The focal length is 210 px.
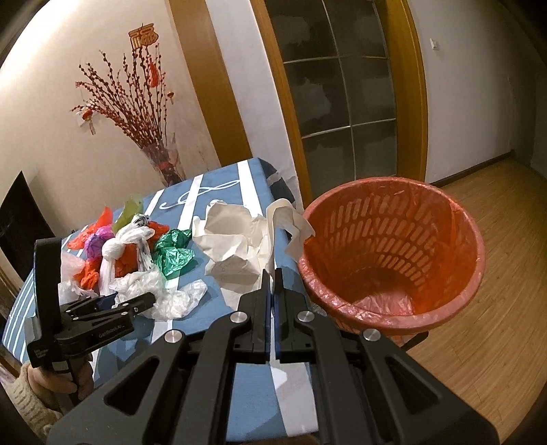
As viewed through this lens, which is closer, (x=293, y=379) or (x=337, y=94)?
(x=293, y=379)

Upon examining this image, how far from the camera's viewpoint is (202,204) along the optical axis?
1.381 ft

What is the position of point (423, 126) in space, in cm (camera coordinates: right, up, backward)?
(103.8, 66.4, -107.0)

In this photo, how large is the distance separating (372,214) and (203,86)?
0.873 m

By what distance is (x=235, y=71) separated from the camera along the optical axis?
0.772 m

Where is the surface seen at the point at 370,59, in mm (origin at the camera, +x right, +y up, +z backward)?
(689, 1154, -1038)

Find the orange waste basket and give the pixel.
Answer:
[475,246]

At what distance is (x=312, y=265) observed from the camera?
0.979 feet

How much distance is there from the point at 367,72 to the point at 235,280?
63.33 inches

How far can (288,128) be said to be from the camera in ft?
3.172

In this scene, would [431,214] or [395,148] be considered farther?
[395,148]

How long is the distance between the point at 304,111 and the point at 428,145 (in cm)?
97.1

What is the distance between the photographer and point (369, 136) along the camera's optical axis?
1381mm

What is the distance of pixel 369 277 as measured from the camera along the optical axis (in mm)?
445

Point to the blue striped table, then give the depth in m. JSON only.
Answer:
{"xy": [239, 394], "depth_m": 0.130}

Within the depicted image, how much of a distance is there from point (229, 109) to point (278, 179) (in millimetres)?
484

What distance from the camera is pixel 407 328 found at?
0.149m

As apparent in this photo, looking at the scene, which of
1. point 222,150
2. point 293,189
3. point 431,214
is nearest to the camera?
point 431,214

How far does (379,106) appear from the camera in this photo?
1257mm
